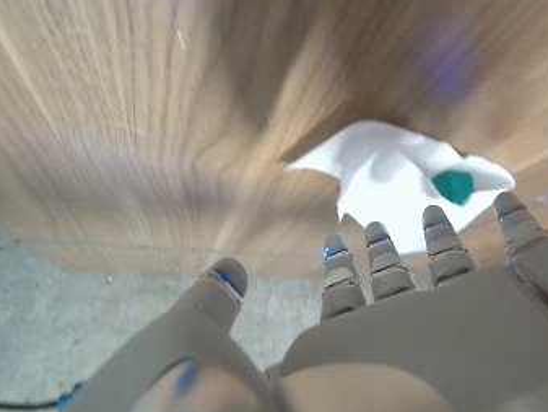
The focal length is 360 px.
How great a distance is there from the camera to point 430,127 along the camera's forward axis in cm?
19.2

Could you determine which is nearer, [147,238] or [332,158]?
[332,158]

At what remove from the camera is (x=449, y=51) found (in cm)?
13.8

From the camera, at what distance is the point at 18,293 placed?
771 millimetres

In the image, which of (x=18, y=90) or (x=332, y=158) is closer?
(x=18, y=90)

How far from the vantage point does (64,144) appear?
25.1cm

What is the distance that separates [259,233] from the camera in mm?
431

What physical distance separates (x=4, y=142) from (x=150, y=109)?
0.108m

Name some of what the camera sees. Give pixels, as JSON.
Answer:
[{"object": "crumpled paper", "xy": [386, 166]}]

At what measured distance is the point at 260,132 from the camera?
0.703ft

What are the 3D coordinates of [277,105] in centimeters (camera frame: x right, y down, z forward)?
(0.3, -4.7, 18.8)

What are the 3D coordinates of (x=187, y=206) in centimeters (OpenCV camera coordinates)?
(-7.3, 0.0, 35.1)

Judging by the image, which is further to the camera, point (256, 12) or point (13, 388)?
point (13, 388)

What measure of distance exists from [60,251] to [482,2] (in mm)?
608

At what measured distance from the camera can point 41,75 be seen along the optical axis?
0.186m

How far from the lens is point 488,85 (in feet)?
0.505

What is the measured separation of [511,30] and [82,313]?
81.0cm
